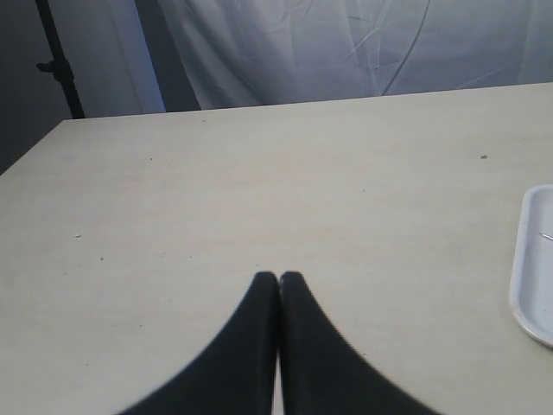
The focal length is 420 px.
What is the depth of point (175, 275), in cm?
38.0
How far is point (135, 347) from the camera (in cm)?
32.2
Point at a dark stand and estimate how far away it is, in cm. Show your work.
Position in the image: (54, 56)
Opposite edges: (36, 67), (65, 57)
Size in the image = sqrt((65 - 36)**2 + (67 - 57)**2) = 31 px
Real size ~ 5.3 cm
Depth = focal length * real size / size in the image = 420 * 5.3 / 31 = 71.8 cm
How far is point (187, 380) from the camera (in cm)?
6.7
